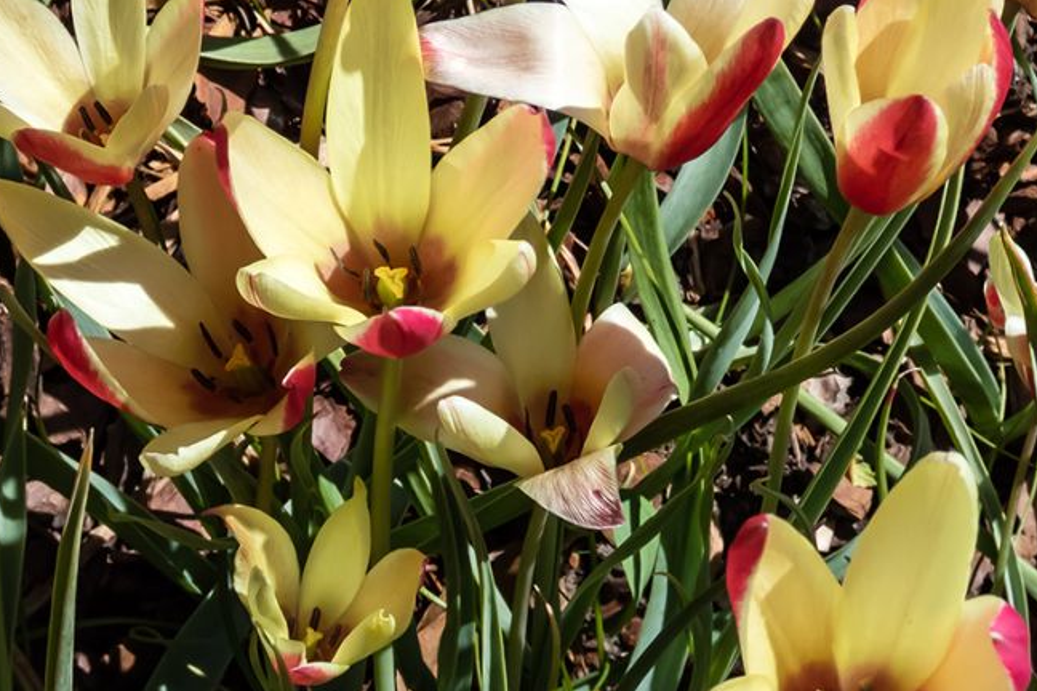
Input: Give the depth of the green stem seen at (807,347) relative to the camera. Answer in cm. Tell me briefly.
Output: Roughly 46.1 cm from the viewpoint.
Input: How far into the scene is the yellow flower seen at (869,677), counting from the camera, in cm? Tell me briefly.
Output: The camera is 43.8 cm from the yellow flower seen at (869,677).
